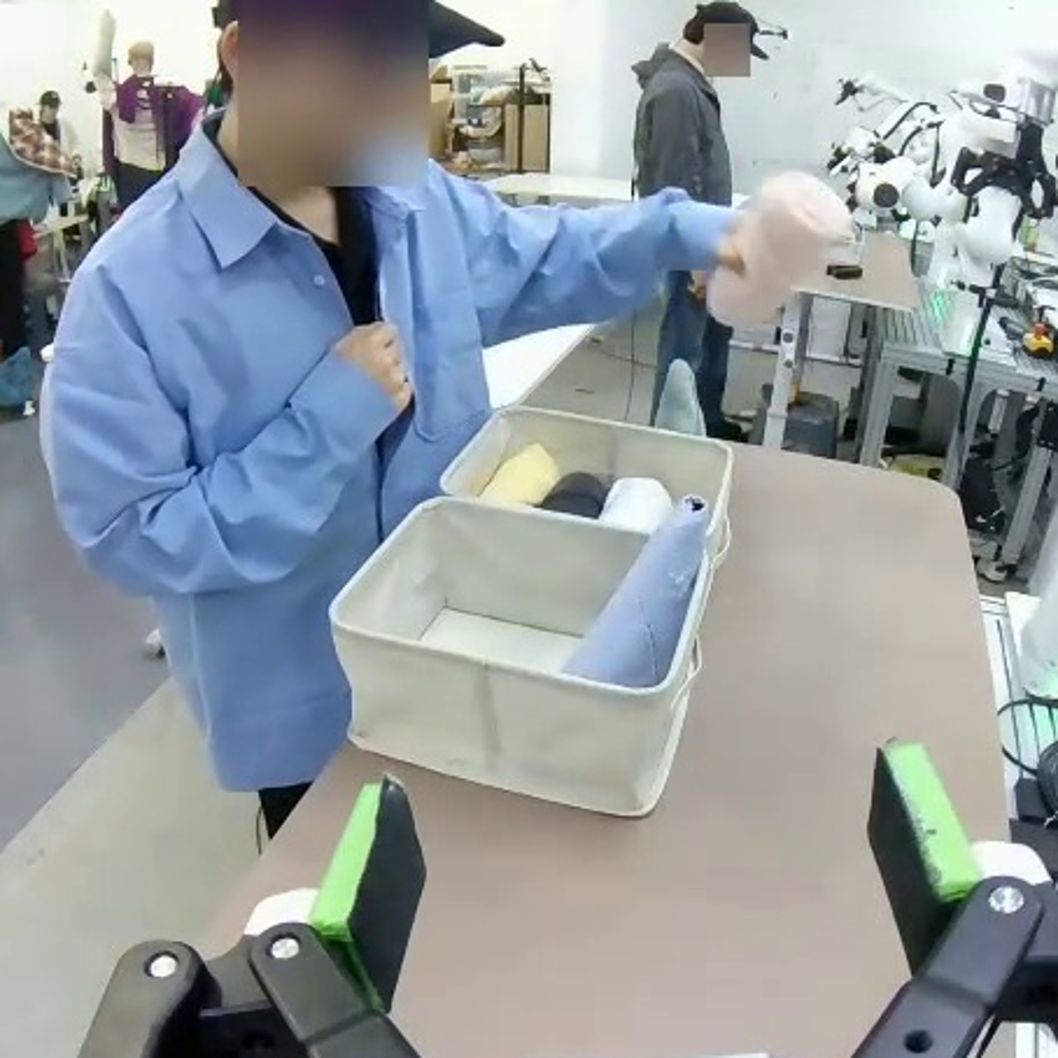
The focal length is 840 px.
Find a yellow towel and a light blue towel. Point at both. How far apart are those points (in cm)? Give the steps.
Yellow towel: pixel (527, 474), depth ≈ 98.3 cm
Light blue towel: pixel (628, 649), depth ≈ 68.2 cm
Difference in the image plane ≈ 18.9 cm
Depth difference = 98.3 − 68.2 = 30.1 cm
Distance = √(difference in the image plane² + depth difference²) = √(18.9² + 30.1²) = 35.5 cm
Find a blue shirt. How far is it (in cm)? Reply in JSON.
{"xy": [234, 467], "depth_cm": 67.5}
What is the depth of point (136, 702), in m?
1.981
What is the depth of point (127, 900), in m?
1.465
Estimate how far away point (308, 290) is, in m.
0.696
